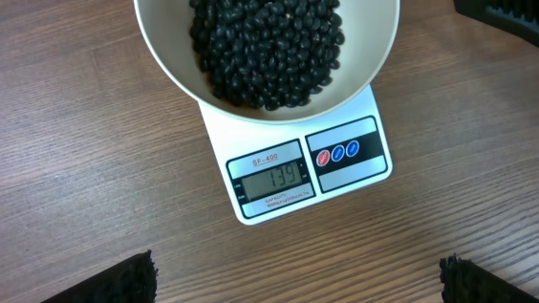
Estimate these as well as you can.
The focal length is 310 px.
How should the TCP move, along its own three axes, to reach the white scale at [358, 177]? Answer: Right: 49 millimetres, down: 68 millimetres, forward: 185 millimetres
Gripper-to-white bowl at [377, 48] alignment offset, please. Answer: Right: 49 millimetres, up: 49 millimetres
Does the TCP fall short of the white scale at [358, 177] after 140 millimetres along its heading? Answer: Yes
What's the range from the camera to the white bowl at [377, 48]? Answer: 216 millimetres
